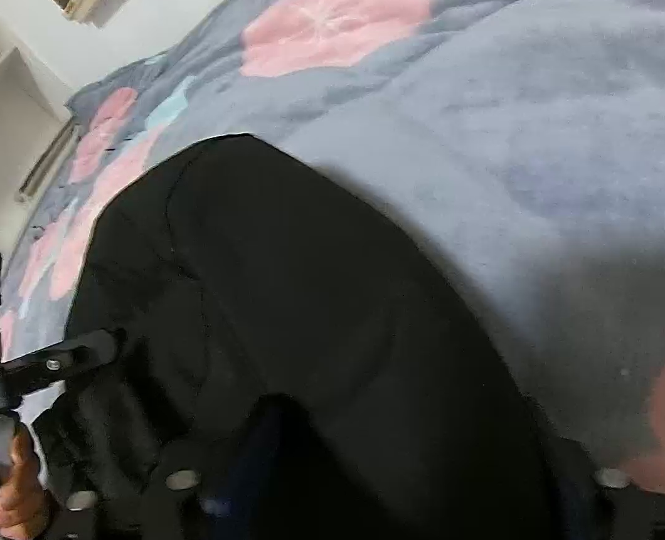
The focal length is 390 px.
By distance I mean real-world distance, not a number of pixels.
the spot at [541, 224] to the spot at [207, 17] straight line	59.7 cm.
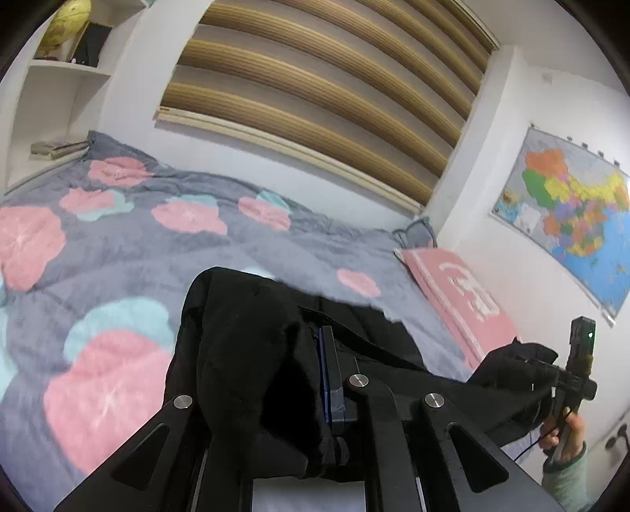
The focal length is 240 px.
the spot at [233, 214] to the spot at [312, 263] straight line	31.0 cm.
